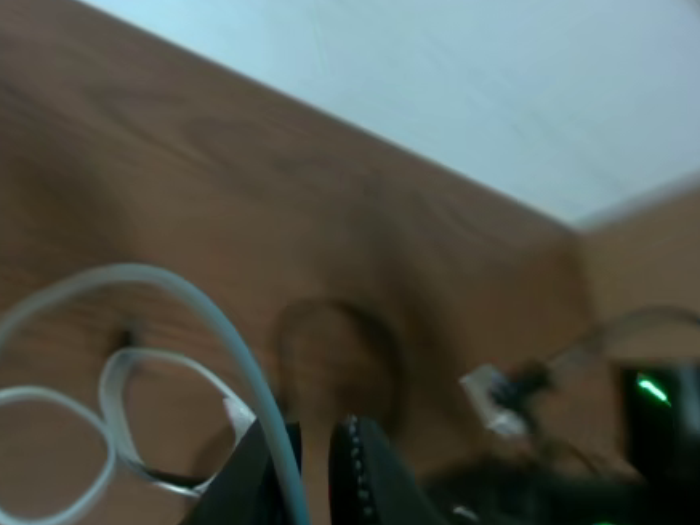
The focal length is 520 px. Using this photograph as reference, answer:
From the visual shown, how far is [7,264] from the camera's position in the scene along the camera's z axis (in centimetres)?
35.8

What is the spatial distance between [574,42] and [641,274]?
1.663 feet

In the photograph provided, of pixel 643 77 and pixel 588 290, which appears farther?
pixel 588 290

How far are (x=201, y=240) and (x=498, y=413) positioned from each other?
0.957 feet

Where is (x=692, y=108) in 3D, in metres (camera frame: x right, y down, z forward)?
(0.457, -0.207, 0.721)

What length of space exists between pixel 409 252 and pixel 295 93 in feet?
0.792

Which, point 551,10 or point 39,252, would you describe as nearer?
point 39,252

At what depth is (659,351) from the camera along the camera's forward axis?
35.37 inches

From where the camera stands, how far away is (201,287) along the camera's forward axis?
0.456m

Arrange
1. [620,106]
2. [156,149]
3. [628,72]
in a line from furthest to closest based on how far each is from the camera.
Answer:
[620,106] > [628,72] > [156,149]

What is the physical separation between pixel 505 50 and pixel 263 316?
398 mm

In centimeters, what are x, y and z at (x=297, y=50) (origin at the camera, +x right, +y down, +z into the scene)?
(-5.8, -22.9, 55.8)

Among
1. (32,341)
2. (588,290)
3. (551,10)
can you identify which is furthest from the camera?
(588,290)

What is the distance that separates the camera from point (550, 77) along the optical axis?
0.639 metres

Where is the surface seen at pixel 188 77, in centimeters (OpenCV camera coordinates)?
(-17.0, -19.3, 53.2)

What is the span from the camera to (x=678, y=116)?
2.402 ft

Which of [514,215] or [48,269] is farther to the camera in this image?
[514,215]

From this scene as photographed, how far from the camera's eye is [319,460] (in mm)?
474

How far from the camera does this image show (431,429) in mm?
586

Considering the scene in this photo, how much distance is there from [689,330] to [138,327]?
857 millimetres

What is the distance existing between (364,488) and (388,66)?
583mm

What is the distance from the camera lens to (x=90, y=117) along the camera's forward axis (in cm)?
44.2

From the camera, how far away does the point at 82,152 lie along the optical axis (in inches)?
16.75
